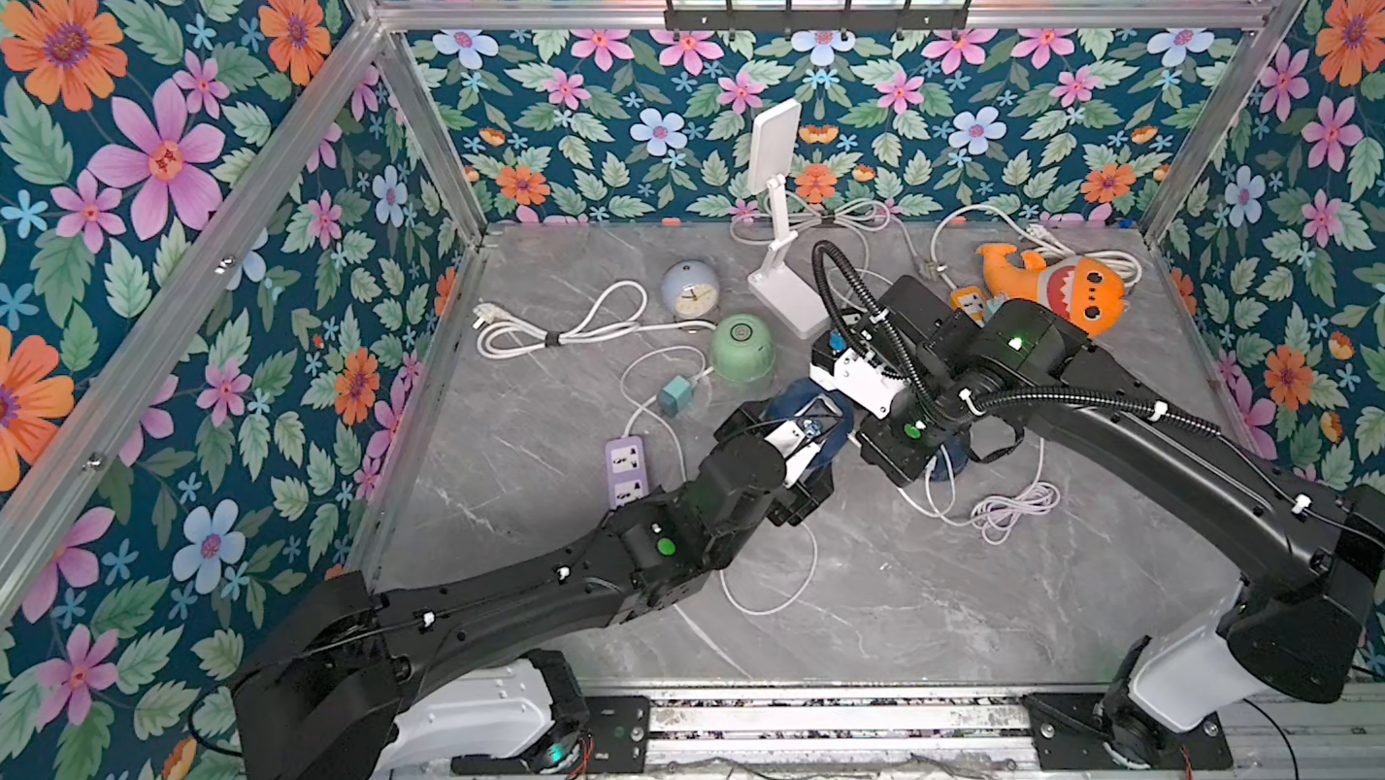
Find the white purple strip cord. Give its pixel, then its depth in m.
(618, 307), 1.115 m
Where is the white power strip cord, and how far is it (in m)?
(1042, 239), 1.183 m
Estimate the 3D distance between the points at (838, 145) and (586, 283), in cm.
46.4
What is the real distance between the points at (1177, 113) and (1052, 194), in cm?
22.0
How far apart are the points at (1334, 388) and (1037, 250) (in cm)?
42.8
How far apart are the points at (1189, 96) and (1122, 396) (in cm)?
79.9
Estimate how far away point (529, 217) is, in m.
1.248
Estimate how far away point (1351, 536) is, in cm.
41.4
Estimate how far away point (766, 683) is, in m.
0.804
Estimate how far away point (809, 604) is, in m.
0.841
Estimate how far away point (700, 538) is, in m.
0.596
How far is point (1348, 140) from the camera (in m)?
0.854
